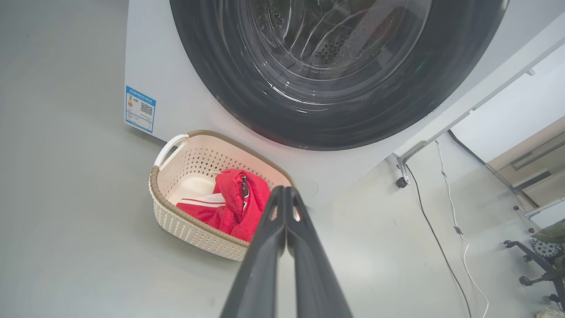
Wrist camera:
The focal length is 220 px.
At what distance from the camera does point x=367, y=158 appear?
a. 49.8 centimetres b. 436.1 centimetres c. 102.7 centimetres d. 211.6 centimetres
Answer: a
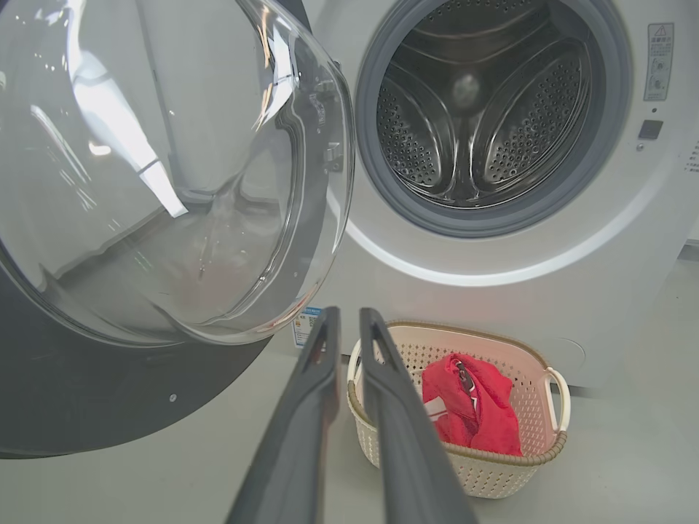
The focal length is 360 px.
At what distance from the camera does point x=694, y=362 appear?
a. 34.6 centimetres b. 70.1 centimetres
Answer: b
